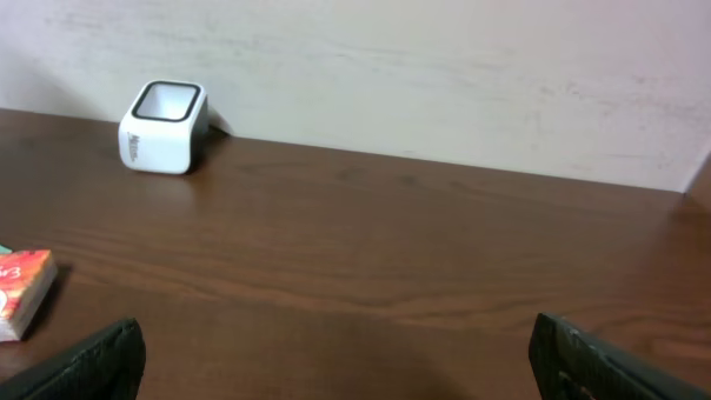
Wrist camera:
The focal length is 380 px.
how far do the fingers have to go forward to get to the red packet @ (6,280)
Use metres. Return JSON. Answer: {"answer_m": 0.150}
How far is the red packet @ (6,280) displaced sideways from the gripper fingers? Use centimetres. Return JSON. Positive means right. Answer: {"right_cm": -23.1}
